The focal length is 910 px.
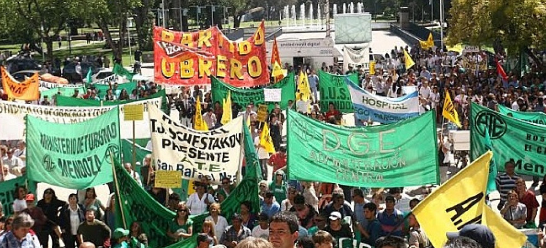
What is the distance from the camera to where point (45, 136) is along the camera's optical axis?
12533mm

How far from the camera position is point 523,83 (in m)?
26.9

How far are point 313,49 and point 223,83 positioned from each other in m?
19.3

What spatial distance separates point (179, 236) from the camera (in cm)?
1017

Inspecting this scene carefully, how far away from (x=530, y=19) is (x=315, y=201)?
744 inches

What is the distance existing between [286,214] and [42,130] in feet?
23.4

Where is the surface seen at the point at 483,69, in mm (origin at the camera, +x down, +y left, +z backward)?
(-2059, -7974, -34516)

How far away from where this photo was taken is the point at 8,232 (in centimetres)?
897

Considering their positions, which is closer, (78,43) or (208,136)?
(208,136)

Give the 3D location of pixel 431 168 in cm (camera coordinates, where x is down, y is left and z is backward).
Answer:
(56, -201, -1153)

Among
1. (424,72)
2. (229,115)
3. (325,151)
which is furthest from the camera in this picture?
(424,72)

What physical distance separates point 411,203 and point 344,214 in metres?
0.80

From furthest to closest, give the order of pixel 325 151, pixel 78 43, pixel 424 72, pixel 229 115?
pixel 78 43 > pixel 424 72 > pixel 229 115 > pixel 325 151

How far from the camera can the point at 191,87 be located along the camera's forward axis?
3206 centimetres

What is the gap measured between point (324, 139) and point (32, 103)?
1499 centimetres

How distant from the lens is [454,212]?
7.72 meters

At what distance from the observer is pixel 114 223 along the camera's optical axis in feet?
38.4

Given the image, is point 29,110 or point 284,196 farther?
point 29,110

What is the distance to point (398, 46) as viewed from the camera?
64.7 meters

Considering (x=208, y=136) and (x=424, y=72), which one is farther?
(x=424, y=72)

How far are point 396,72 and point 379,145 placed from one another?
908 inches

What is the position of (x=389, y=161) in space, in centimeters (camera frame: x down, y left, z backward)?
(47, -148, -1150)

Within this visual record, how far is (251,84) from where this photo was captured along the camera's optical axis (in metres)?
23.9
